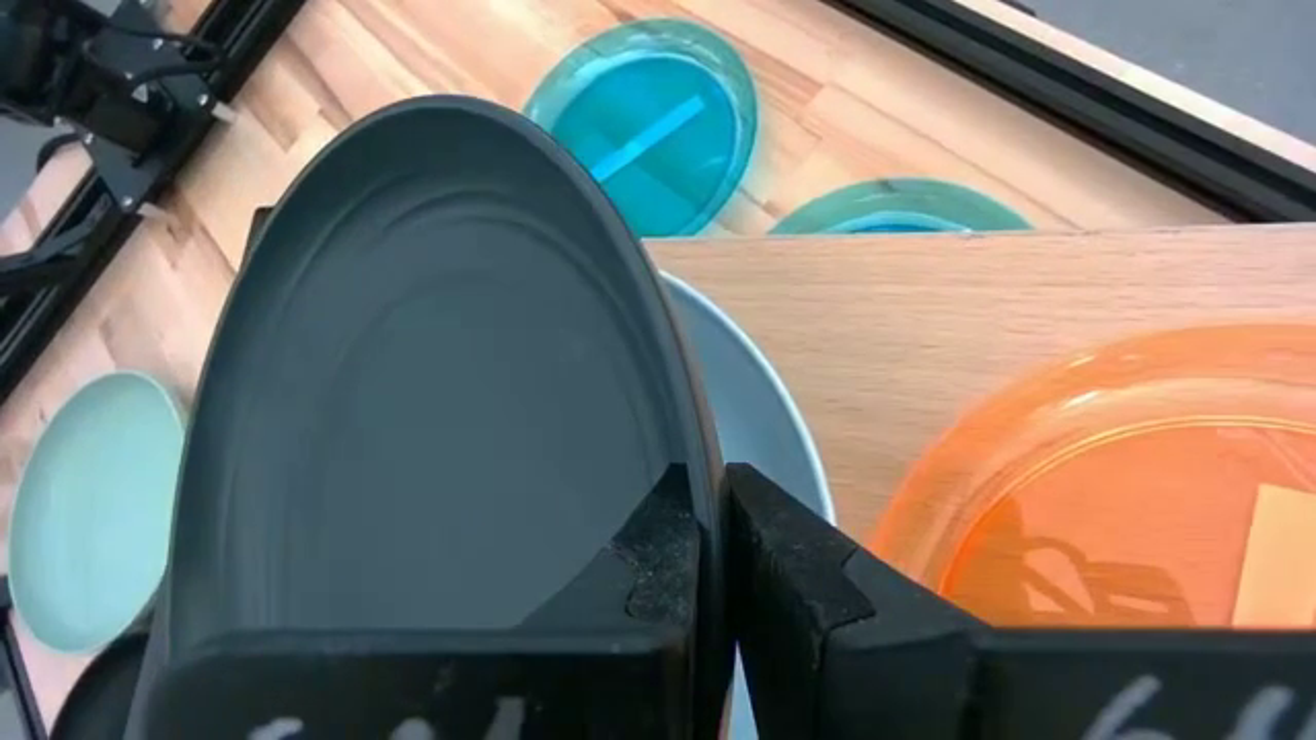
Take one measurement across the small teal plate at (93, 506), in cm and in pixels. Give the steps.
Real span ≈ 20.2 cm
Edge pixels: (74, 653), (111, 374)
Span in pixels = sqrt((111 - 74)^2 + (653 - 374)^2) = 281 px
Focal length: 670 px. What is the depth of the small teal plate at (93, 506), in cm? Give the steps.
Depth = focal length * real span / span in pixels = 670 * 20.2 / 281 = 48.2 cm
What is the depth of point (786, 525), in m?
0.08
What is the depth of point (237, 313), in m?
0.20
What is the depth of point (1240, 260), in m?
0.15
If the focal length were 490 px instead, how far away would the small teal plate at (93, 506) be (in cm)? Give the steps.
Depth = focal length * real span / span in pixels = 490 * 20.2 / 281 = 35.2 cm
